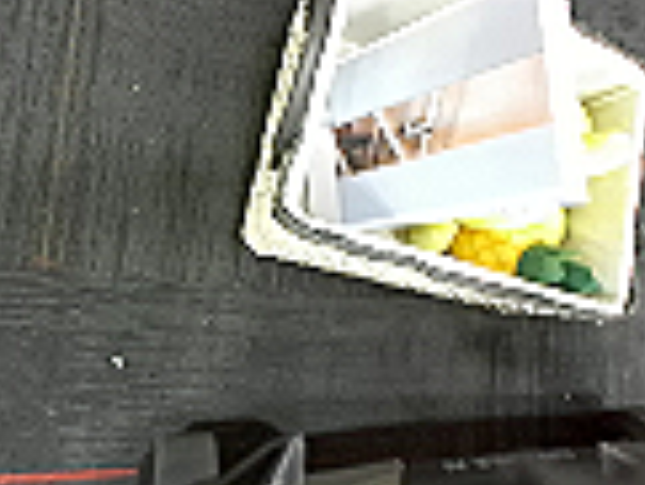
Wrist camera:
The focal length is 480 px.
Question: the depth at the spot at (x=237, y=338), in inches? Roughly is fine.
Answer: 21 in

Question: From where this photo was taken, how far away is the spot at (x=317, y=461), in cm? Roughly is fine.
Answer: 54 cm

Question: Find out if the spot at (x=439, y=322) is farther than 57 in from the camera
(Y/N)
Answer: N

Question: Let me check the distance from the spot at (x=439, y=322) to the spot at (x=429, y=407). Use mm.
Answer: 109 mm

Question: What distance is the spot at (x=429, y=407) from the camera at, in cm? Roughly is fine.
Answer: 59 cm

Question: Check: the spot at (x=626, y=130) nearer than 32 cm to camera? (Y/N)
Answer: N

